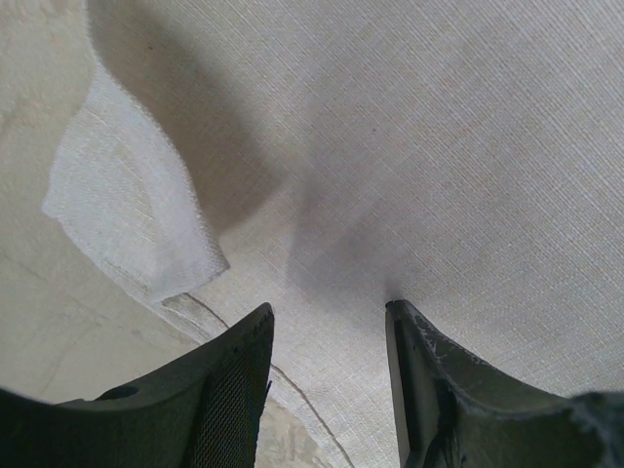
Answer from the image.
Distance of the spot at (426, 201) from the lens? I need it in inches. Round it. 5in.
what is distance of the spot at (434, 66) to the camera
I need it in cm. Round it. 11cm.
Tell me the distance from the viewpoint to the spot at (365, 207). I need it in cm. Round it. 14cm.
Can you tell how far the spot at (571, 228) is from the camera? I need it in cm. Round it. 12cm.
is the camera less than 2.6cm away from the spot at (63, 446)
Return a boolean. False
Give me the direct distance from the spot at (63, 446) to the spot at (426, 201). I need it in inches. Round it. 4in.
